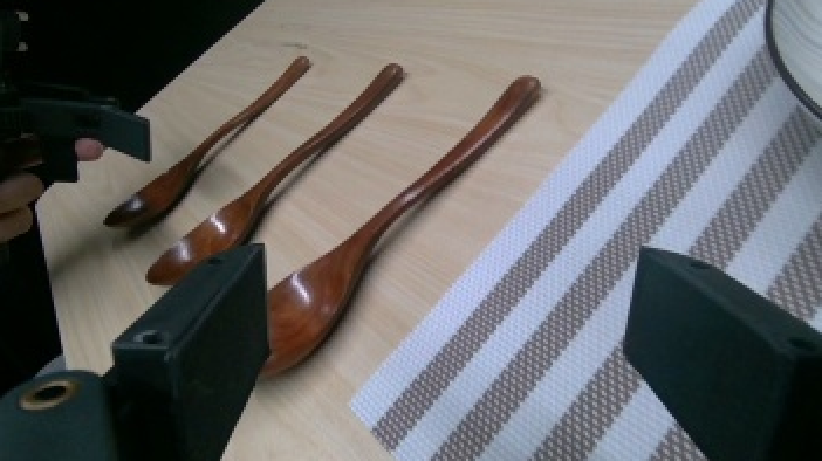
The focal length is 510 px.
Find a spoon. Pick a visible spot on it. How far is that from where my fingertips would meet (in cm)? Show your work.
Where the fingertips would meet: at (437, 265), depth ≈ 11.2 cm
Spoon: at (221, 230), depth ≈ 26.4 cm
Ahead = object depth - fingertip depth = 26.4 - 11.2 = 15.2 cm
Right of the fingertips ≈ -10.0 cm
Down from the fingertips ≈ -0.9 cm
Distance = √(ahead² + right² + down²) = √(15.2² + (-10.0)² + (-0.9)²) = 18.2 cm
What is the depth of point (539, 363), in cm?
15.0
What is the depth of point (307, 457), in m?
0.167
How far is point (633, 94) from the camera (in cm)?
20.2
